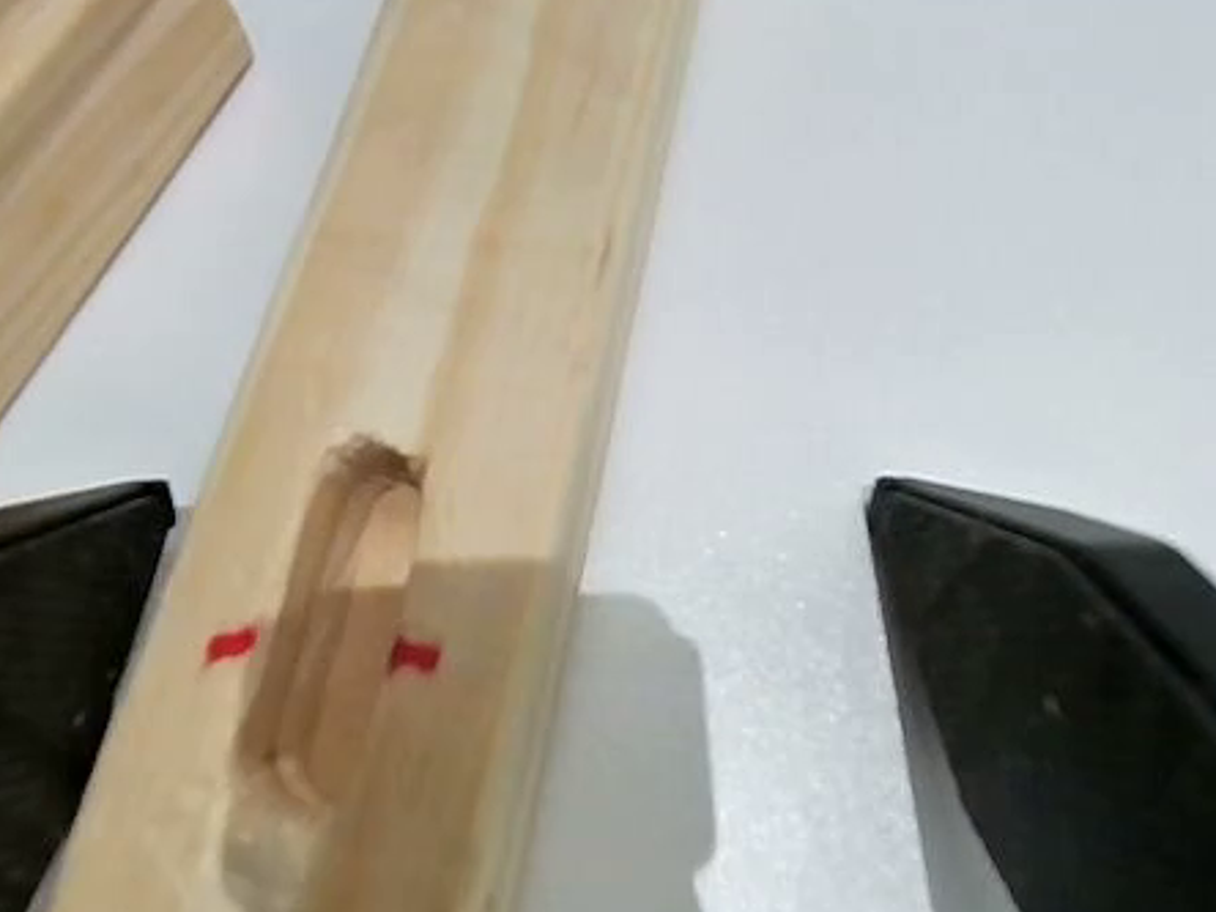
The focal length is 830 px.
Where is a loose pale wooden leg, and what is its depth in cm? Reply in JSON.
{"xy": [442, 294], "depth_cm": 9.2}
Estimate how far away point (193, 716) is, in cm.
7.5
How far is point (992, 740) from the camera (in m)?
0.073
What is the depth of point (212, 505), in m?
0.085
